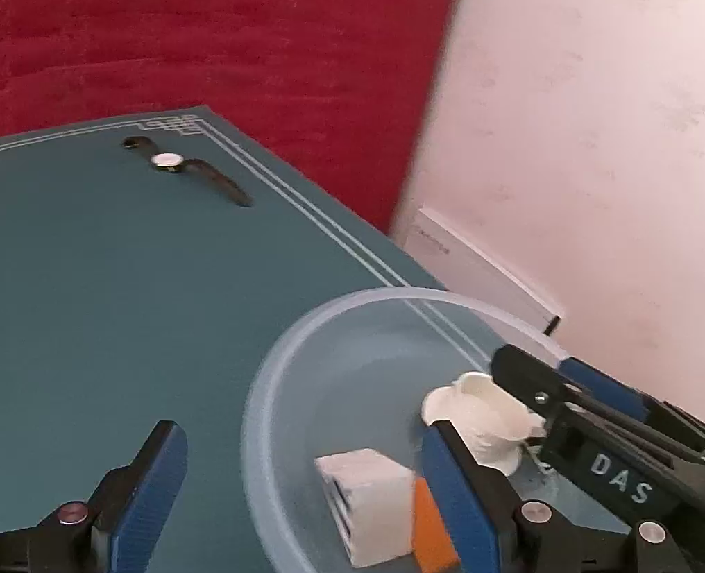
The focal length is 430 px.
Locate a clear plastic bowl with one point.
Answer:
(278, 493)

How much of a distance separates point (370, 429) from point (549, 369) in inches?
3.94

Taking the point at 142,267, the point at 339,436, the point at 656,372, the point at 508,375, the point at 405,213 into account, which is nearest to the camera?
the point at 508,375

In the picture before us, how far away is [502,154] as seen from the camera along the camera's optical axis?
787 millimetres

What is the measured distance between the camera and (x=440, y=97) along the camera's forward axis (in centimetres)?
84.7

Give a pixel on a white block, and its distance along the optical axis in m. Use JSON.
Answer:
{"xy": [368, 503], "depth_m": 0.161}

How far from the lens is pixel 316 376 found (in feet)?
0.690

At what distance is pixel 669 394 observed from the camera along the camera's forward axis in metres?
0.622

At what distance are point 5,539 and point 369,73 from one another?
0.789 m

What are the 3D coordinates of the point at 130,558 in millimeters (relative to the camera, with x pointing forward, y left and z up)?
(60, 41, -51)

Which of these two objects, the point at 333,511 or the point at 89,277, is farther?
the point at 89,277

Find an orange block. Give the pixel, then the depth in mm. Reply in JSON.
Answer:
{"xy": [434, 535], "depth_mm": 158}

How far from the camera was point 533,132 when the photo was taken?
2.374 ft

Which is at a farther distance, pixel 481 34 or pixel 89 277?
pixel 481 34

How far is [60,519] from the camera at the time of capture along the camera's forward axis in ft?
0.191

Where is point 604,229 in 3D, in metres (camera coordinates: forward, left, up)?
(0.671, -0.454, 0.107)

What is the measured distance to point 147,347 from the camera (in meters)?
0.215

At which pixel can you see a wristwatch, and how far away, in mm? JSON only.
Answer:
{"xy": [166, 161], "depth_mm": 373}

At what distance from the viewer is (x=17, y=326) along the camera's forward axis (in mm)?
193

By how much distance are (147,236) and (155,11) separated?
34.7 cm

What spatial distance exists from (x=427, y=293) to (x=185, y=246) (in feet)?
0.565
